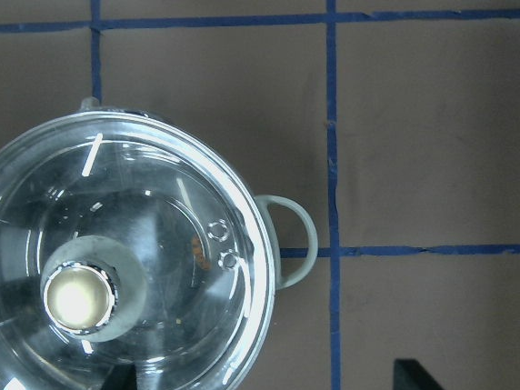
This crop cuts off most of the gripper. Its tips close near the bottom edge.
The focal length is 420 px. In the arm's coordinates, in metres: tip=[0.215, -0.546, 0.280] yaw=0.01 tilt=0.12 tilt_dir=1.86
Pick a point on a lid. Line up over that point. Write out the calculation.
Lid: at (108, 243)
Going straight down, the gripper lands at: (255, 301)
Offset right in the image ~ -0.095 m
Offset up in the image ~ 0.047 m
Image right, in the arm's axes = (cos(yaw), sin(yaw)) = (cos(0.01), sin(0.01)) = (1.000, 0.010)
Image up, in the arm's axes = (-sin(yaw), cos(yaw)) = (-0.010, 1.000)
Move = offset right * image right + offset up * image up = -0.095 * (1.000, 0.010) + 0.047 * (-0.010, 1.000) = (-0.095, 0.046) m
Target = tip + move = (0.215, -0.546) + (-0.095, 0.046) = (0.120, -0.500) m
Length of the move = sqrt((-0.095)**2 + 0.046**2) = 0.106 m
Lined up before moving (within 0.02 m)? 0.106 >= 0.02, so no
